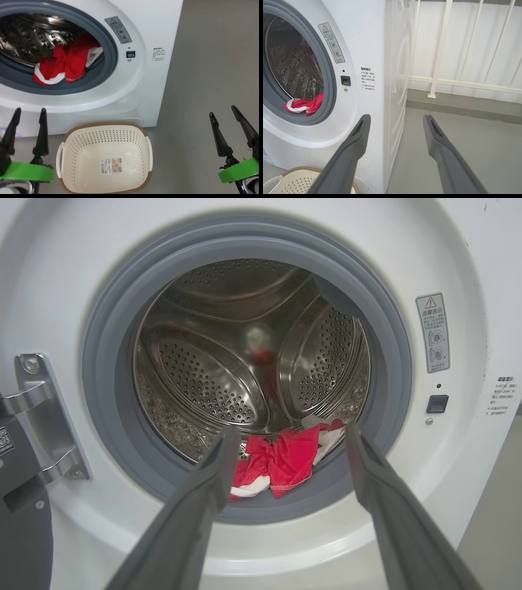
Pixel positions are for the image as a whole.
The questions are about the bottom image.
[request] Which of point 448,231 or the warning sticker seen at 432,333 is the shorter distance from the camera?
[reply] point 448,231
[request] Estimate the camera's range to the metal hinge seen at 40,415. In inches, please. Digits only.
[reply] 10.7
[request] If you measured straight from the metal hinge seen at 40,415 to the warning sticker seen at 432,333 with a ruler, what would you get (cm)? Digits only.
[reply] 39.6
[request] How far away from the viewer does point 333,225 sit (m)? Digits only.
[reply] 0.221
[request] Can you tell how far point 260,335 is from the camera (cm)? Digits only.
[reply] 62.5
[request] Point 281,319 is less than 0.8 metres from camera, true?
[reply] yep
